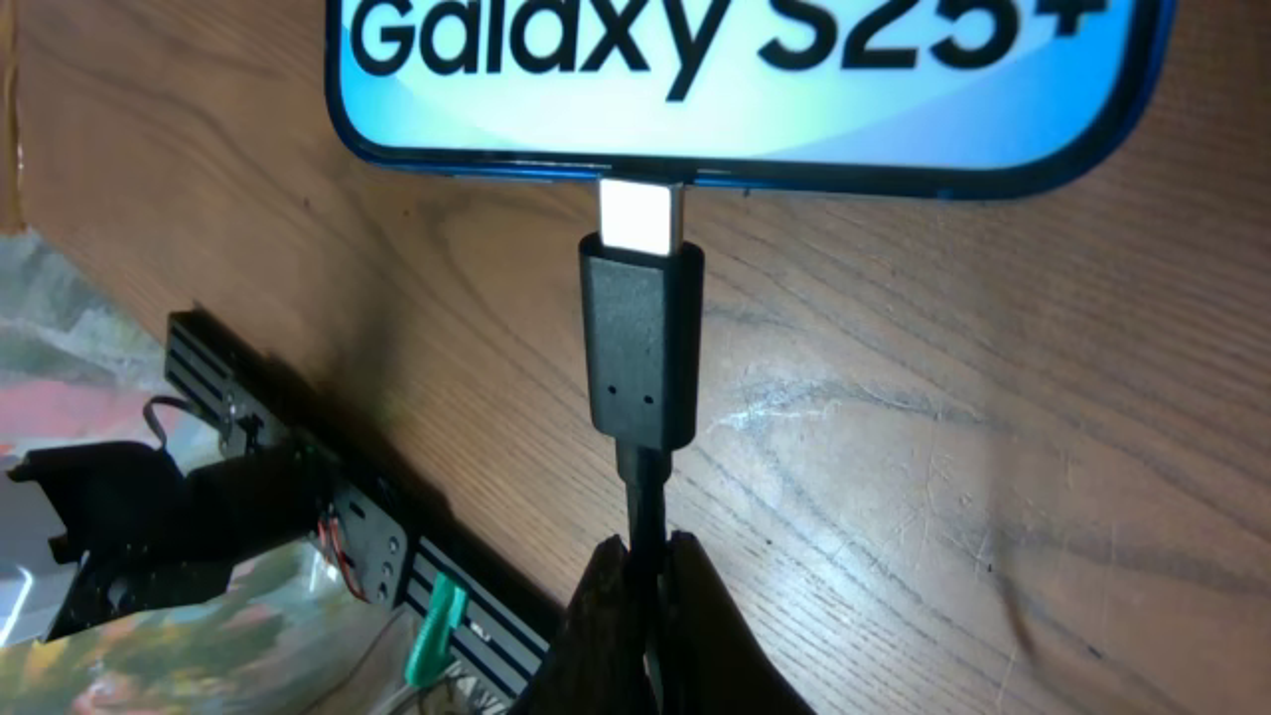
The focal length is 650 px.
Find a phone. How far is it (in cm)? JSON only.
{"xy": [910, 98], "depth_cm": 5.7}
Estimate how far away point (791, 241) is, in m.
0.257
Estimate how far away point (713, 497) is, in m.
0.296
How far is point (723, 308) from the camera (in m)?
0.278
